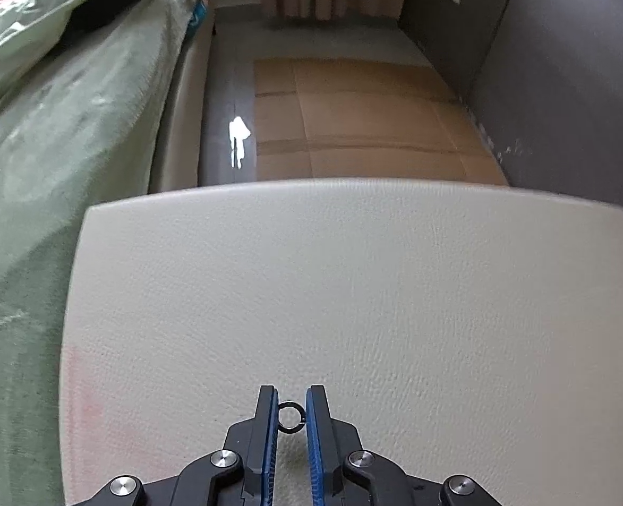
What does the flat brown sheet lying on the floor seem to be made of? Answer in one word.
Cardboard
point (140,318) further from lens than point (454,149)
No.
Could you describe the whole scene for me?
A black gripper with blue inner pads holds a small black ring above a pale, textured surface with a pinkish stain near its left edge. Crinkled green material covers something on the left, and a flattened brown sheet lies on the grey floor beyond. A dark panel stands on the right, and the bottom of a brownish curtain shows at the back.
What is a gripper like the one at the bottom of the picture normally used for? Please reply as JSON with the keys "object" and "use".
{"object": "gripper", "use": "grasping, holding and moving objects"}
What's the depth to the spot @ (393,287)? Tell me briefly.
It's roughly 151 mm from the lens.
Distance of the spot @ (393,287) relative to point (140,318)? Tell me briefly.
I get 120 mm.
